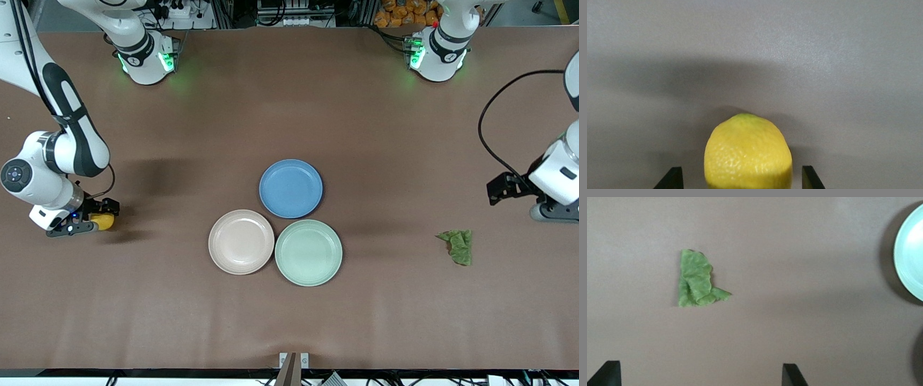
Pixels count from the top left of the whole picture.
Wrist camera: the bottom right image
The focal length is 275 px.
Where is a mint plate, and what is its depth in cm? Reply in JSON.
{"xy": [922, 252], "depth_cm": 49.8}
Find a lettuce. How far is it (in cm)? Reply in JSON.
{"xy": [697, 280], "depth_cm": 50.6}
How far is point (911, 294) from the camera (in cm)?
50.8
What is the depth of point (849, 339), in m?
0.52
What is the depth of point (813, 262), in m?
0.51
